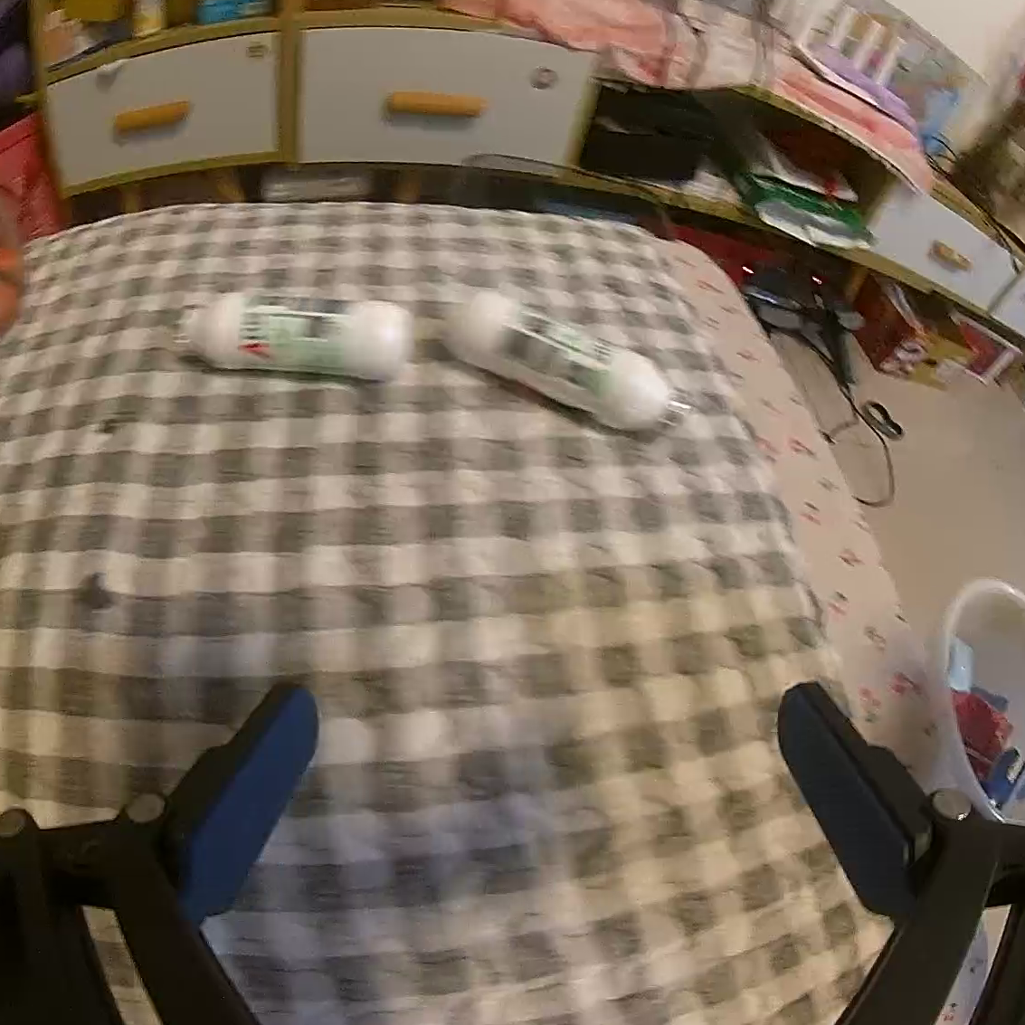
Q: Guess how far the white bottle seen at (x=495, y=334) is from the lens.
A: 23.9 centimeters
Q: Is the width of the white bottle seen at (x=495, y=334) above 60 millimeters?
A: no
